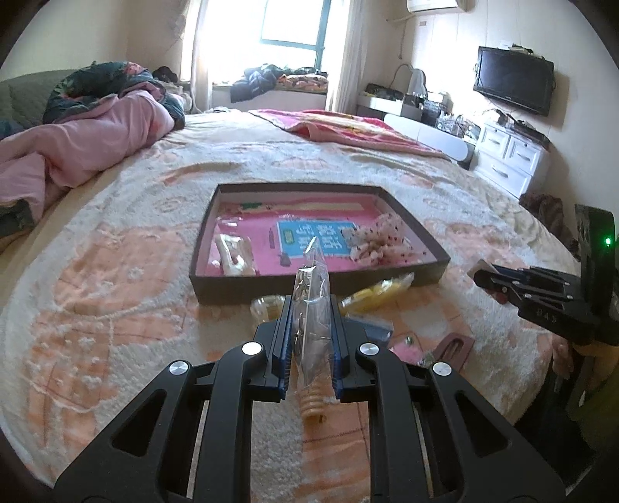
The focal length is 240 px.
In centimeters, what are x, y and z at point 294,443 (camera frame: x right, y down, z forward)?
(-1.0, 14.0, 12.7)

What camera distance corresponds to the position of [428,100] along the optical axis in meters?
1.946

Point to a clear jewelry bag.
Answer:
(311,298)

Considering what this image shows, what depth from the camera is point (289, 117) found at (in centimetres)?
121.8

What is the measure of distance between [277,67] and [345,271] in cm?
310.2

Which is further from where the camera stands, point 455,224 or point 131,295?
point 455,224

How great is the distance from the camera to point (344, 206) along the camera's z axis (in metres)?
0.425

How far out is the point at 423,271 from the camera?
25.9cm

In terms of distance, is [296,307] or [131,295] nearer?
[296,307]

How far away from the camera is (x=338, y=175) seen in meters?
0.570

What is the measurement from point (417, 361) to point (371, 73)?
3.358 metres

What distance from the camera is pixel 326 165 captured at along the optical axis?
0.606 metres

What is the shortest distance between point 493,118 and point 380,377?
230.9 centimetres

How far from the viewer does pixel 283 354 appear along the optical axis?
2.98 inches

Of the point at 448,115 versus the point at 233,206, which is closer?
the point at 233,206

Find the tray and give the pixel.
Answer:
[247,288]

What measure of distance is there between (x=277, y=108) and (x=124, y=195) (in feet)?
8.450

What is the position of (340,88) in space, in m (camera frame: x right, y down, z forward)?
(0.375, -1.895, 2.390)

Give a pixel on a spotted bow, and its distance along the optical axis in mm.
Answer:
[382,241], 308 mm

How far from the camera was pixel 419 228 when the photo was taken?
0.333 metres
